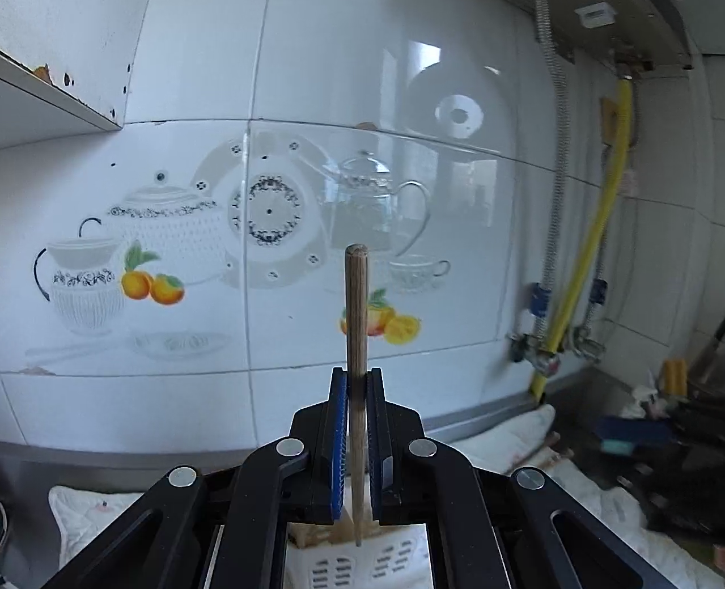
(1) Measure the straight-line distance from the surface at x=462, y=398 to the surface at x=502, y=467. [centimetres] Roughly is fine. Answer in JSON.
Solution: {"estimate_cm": 16}
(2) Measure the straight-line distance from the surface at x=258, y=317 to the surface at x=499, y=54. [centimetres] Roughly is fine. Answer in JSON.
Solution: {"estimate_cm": 44}
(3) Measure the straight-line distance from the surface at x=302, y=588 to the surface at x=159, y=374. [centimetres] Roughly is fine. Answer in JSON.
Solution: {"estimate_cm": 26}
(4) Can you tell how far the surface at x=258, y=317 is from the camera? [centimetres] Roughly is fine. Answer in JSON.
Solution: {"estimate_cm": 34}
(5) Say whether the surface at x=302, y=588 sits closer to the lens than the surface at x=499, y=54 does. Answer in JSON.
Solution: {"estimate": true}
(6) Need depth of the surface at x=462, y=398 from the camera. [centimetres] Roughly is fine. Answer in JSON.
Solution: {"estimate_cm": 48}
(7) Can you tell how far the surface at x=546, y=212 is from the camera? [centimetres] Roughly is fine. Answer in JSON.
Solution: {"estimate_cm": 45}
